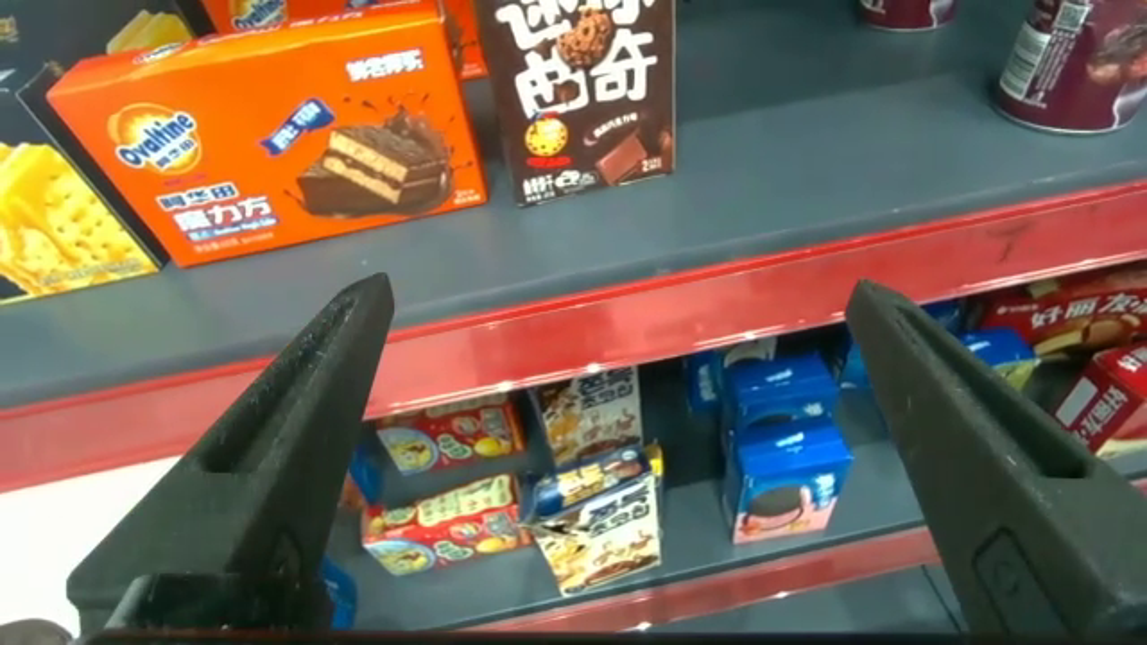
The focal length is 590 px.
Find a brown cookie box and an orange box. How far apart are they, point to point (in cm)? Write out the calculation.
Brown cookie box: at (579, 60), depth ~ 27.2 cm
Orange box: at (276, 137), depth ~ 27.6 cm
Gap in the image plane ~ 14.6 cm
Depth gap = 27.6 - 27.2 = 0.4 cm
Total distance = sqrt(gap in the image plane**2 + depth gap**2) = sqrt(14.6**2 + 0.4**2) = 14.6 cm
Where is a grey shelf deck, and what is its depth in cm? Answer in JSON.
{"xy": [846, 140], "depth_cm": 33.5}
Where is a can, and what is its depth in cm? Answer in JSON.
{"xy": [1072, 79], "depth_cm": 30.1}
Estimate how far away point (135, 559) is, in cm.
6.6
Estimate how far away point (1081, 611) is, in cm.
6.7
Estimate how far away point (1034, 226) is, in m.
0.293
